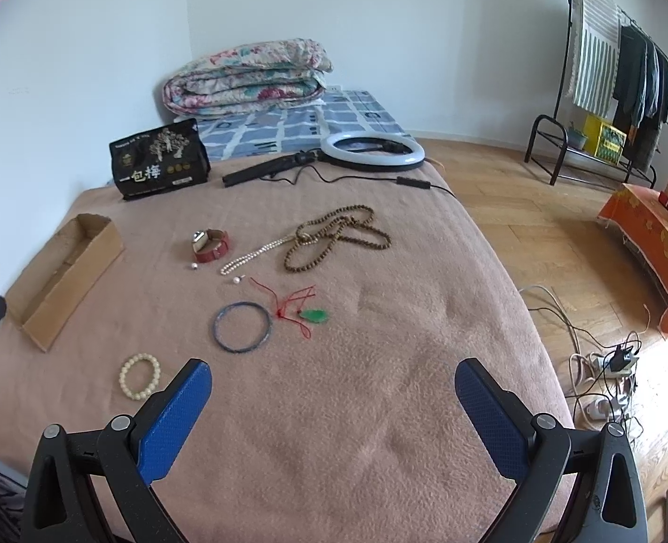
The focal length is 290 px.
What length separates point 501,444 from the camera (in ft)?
0.21

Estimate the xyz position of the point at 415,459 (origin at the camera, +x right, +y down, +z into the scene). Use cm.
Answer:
(7.2, 16.5, 20.8)

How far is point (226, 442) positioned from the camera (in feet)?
0.72

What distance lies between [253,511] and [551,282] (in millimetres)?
1024

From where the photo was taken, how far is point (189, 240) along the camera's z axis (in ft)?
1.41

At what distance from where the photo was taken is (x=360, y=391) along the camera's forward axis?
0.26 m

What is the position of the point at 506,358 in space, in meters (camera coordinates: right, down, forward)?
(0.193, 0.096, 0.272)

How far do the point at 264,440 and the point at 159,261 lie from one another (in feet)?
1.05

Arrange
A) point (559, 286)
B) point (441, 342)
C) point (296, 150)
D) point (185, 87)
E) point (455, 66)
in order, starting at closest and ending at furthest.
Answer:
point (441, 342), point (296, 150), point (559, 286), point (185, 87), point (455, 66)

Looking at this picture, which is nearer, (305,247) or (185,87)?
(305,247)

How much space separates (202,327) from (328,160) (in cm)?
45.8

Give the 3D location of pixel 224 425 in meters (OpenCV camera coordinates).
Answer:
(-0.103, 0.144, 0.231)

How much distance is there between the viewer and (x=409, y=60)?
131.0 cm

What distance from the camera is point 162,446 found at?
0.06 meters

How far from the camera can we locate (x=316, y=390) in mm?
260

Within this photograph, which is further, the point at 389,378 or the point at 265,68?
the point at 265,68

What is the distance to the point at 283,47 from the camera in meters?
0.89

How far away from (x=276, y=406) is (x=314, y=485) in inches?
3.30

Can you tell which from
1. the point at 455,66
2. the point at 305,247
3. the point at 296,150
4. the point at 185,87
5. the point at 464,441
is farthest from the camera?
the point at 455,66

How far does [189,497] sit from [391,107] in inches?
73.51

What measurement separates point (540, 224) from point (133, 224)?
143.0 cm

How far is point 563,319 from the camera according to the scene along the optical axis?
26.55 inches

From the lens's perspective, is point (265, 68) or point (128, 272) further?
point (265, 68)
